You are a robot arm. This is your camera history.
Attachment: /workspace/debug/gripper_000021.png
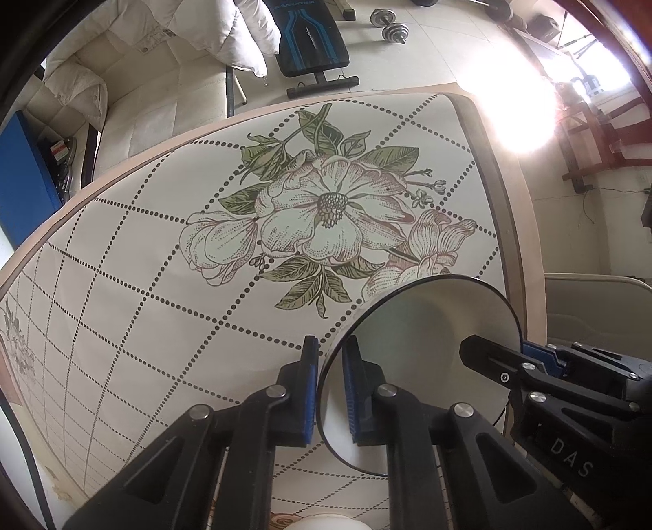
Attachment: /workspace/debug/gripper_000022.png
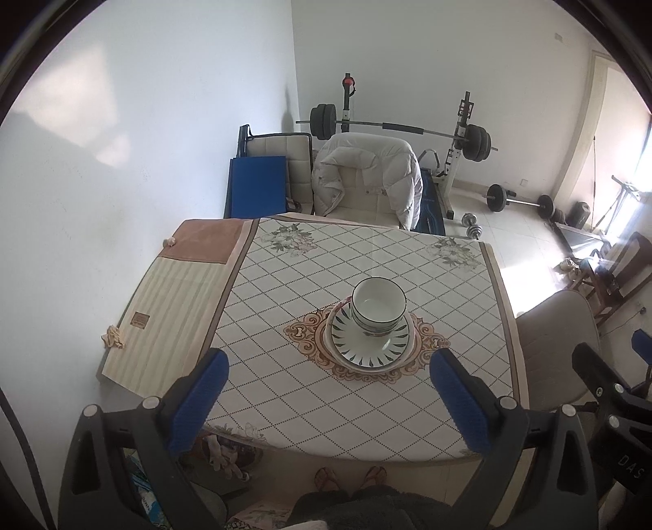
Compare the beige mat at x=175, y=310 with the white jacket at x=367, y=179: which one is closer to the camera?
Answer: The beige mat
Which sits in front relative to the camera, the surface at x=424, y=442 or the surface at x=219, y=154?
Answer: The surface at x=424, y=442
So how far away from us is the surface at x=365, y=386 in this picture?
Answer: Roughly 19.3 inches
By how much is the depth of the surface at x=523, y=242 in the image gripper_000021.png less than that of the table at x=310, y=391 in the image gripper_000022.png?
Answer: 13.1 inches
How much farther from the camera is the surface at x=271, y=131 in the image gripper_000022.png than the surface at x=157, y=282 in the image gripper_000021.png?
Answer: 53.6 inches
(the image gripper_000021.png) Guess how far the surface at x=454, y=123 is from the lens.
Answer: Roughly 5.6 inches
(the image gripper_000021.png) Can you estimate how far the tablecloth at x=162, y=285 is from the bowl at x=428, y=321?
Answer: Roughly 6.7 inches
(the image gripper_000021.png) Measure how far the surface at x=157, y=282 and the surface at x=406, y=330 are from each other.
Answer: Roughly 6.4 inches
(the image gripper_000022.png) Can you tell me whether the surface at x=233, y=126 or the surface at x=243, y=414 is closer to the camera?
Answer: The surface at x=243, y=414
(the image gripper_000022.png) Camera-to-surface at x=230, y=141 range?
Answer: Roughly 41.6 inches
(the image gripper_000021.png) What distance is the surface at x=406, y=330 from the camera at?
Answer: Roughly 5.3 inches
